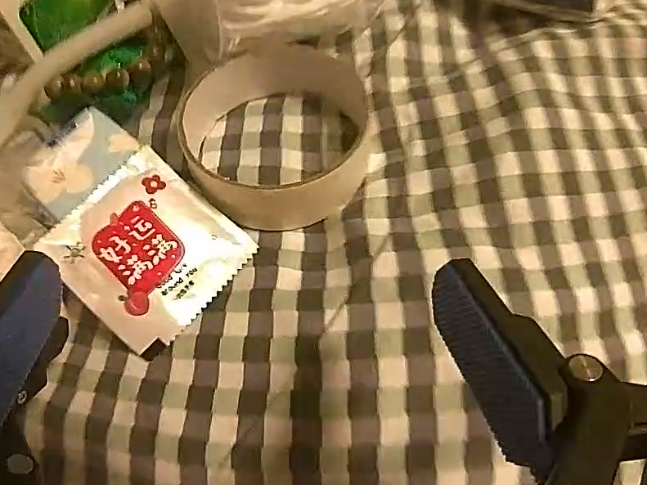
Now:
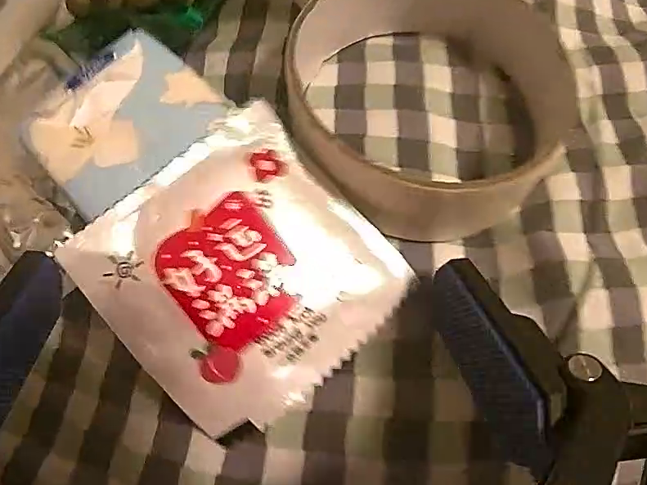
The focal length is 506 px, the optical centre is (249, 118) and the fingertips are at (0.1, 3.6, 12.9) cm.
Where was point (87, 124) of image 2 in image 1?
[61, 168]
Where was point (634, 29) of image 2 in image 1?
[457, 69]
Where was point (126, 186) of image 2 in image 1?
[80, 203]
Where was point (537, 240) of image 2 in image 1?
[350, 224]
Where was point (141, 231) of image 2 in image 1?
[83, 229]
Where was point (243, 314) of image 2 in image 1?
[146, 271]
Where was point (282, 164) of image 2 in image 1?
[163, 183]
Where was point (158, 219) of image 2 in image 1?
[93, 221]
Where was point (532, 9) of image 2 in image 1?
[361, 67]
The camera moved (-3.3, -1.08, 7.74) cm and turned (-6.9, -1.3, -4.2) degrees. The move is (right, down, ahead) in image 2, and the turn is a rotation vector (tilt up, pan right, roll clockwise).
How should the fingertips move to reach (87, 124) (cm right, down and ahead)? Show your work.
Match in image 1: (61, 168)
Lens distortion: too large to triangulate
Depth by eye ≈ 12.9 cm
Right of the camera ≈ -4.3 cm
Down from the camera ≈ 0.2 cm
From the fingertips = (right, down, depth) - fingertips = (-4.3, 0.2, 12.9) - (0.1, 3.6, 12.9) = (-4.4, -3.4, 0.0) cm
Between the fingers? no
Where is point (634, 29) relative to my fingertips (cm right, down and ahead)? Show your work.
Match in image 1: (457, 69)
Lens distortion: too large to triangulate
Depth by eye ≈ 14.0 cm
Right of the camera ≈ 13.8 cm
Down from the camera ≈ -3.2 cm
From the fingertips = (right, down, depth) - fingertips = (13.8, -3.2, 14.0) - (0.1, 3.6, 12.9) = (13.7, -6.8, 1.1) cm
Between the fingers? no
